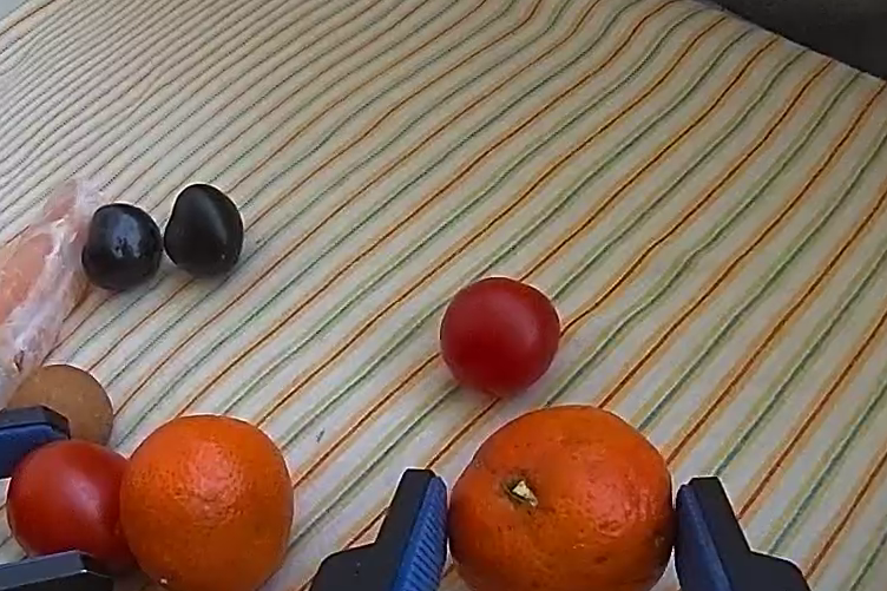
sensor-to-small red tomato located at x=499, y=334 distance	14.7 cm
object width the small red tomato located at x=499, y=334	2.5 cm
